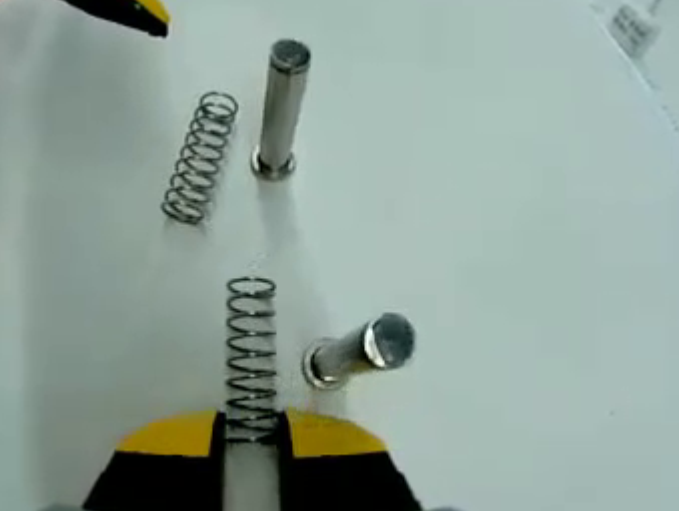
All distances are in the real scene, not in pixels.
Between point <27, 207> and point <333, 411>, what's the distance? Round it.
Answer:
0.13 m.
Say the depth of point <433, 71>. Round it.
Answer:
0.20 m.
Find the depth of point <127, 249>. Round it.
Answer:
0.13 m.
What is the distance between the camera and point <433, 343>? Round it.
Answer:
0.15 m.
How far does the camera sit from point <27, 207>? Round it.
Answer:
0.13 m.
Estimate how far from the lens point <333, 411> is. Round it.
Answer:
0.13 m.
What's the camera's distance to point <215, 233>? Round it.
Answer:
0.14 m.
